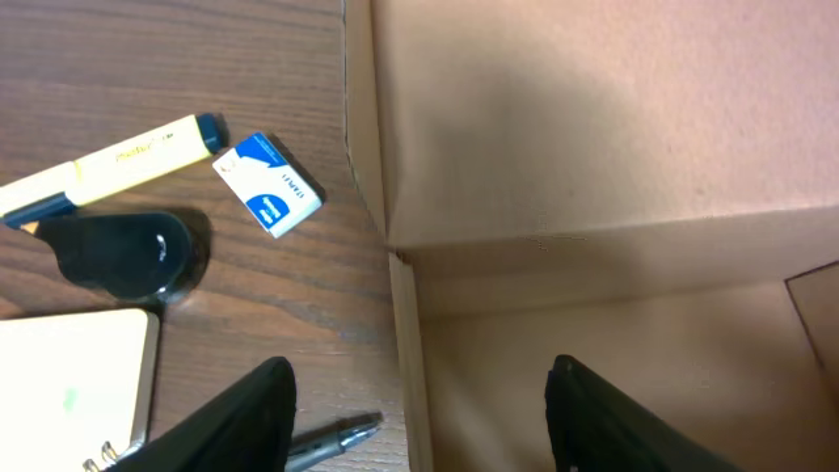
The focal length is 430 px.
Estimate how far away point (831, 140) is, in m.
0.126
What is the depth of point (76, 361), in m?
0.191
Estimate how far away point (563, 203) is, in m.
0.120
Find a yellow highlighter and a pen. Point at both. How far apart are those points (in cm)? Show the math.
Yellow highlighter: pixel (85, 178), depth ≈ 22.3 cm
Pen: pixel (321, 445), depth ≈ 18.4 cm
Offset in the image plane ≈ 18.1 cm
Depth offset = 22.3 - 18.4 = 3.9 cm
Straight-line distance = sqrt(offset in the image plane^2 + depth offset^2) = sqrt(18.1^2 + 3.9^2) = 18.5 cm
